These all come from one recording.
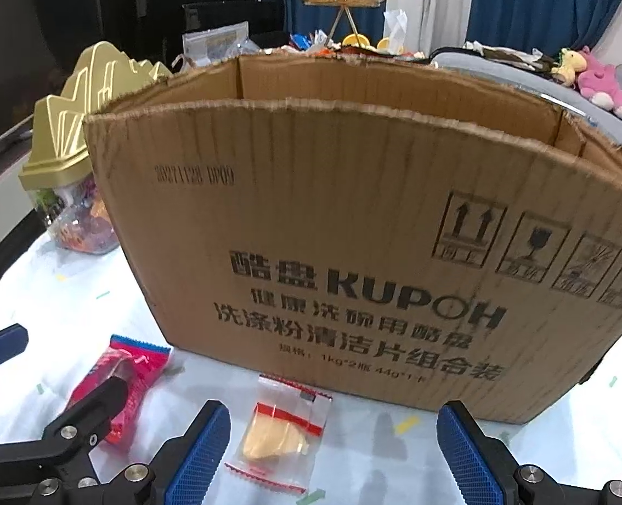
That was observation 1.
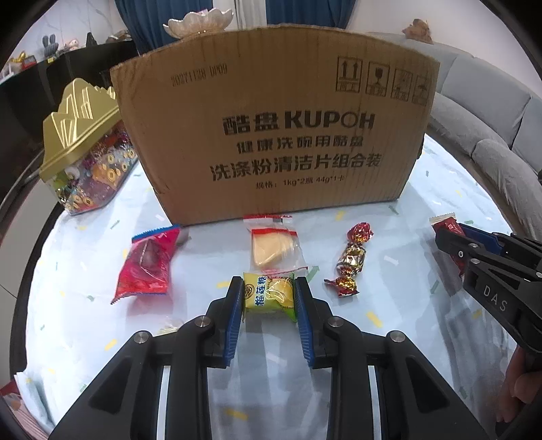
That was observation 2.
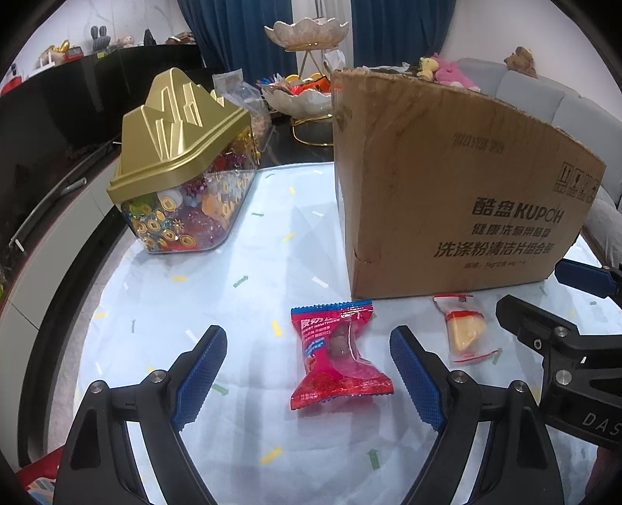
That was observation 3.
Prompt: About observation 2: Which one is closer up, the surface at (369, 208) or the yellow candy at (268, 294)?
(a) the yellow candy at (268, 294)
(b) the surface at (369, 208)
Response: (a) the yellow candy at (268, 294)

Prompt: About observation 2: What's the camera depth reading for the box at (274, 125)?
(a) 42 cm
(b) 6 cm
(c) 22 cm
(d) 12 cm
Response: (d) 12 cm

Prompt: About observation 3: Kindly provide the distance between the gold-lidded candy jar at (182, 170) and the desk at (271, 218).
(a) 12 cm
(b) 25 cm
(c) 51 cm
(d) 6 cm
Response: (a) 12 cm

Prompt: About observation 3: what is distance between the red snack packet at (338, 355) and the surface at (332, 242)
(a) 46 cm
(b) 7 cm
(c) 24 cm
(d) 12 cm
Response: (d) 12 cm

